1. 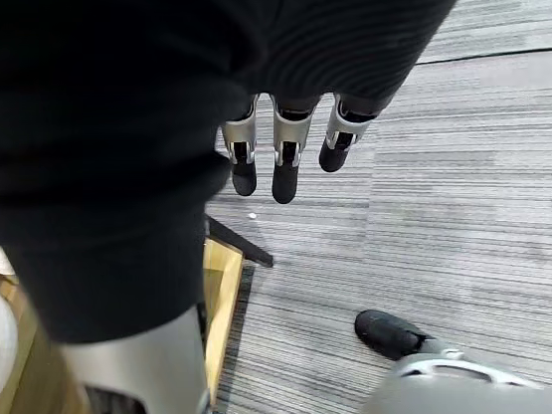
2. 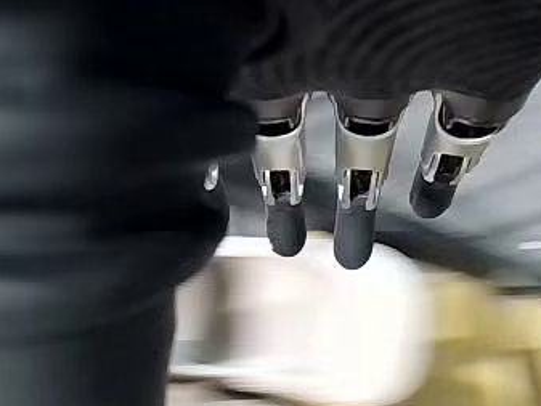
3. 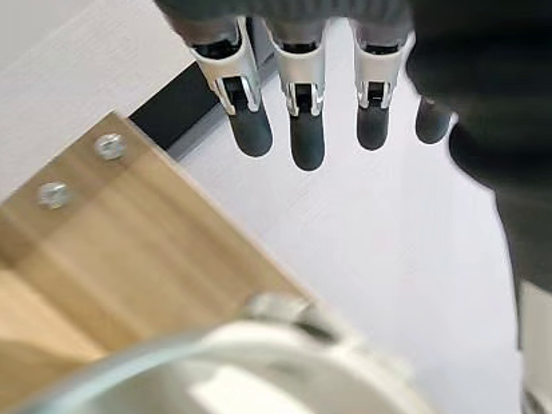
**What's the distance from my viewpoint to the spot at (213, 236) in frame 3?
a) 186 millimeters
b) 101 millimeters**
b) 101 millimeters

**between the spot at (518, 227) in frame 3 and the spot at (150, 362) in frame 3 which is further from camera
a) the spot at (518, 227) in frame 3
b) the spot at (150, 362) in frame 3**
b) the spot at (150, 362) in frame 3

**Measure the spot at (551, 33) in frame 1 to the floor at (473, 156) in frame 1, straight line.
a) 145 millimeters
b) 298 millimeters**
b) 298 millimeters

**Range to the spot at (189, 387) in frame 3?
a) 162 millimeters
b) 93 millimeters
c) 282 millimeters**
b) 93 millimeters

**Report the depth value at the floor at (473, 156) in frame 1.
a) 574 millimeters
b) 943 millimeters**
a) 574 millimeters

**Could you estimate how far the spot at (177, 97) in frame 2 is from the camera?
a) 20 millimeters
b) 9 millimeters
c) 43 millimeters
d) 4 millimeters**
c) 43 millimeters

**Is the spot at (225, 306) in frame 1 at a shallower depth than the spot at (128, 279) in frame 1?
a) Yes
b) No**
b) No

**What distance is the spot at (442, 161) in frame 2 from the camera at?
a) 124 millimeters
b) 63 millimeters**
a) 124 millimeters

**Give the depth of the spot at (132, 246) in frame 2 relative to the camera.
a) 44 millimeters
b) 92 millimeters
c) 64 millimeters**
a) 44 millimeters

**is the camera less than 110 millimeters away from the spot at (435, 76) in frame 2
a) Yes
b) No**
a) Yes

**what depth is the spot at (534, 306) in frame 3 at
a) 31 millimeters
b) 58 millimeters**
b) 58 millimeters

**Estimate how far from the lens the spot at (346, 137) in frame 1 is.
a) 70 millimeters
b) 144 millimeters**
b) 144 millimeters

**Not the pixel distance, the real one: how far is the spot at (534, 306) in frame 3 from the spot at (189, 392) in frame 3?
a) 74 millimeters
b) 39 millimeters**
a) 74 millimeters

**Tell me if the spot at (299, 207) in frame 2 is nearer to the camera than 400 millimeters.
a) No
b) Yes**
b) Yes

